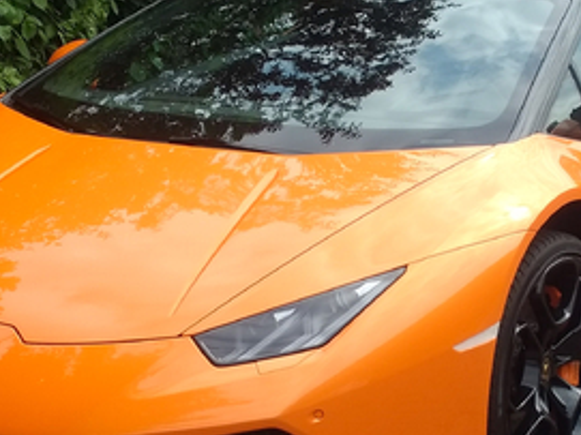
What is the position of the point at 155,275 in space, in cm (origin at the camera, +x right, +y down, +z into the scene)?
(-30, 13, 318)

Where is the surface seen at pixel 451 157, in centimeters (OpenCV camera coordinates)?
(39, -15, 358)

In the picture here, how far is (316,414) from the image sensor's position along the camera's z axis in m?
2.93

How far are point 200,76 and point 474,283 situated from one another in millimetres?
1204

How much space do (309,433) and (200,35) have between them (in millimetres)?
1730

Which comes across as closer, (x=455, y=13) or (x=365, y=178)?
(x=365, y=178)

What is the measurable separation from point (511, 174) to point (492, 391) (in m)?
0.57

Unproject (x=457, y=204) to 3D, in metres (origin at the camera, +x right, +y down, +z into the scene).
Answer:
(0.38, -0.03, 3.40)

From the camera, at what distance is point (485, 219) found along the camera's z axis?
11.1ft

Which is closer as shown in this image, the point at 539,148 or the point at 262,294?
the point at 262,294

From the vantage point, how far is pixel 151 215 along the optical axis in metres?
3.39

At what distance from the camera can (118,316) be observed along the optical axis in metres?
3.07

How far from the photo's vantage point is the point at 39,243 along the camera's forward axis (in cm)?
335

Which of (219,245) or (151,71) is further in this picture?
(151,71)

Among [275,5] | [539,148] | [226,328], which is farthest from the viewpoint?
[275,5]

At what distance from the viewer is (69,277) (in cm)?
321

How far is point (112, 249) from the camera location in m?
3.28

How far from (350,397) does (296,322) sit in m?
0.19

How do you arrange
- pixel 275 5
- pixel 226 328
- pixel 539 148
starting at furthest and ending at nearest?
pixel 275 5 → pixel 539 148 → pixel 226 328

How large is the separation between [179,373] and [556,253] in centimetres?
108

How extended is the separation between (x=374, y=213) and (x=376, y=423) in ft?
1.71

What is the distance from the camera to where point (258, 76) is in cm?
403

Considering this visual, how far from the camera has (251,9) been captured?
439cm
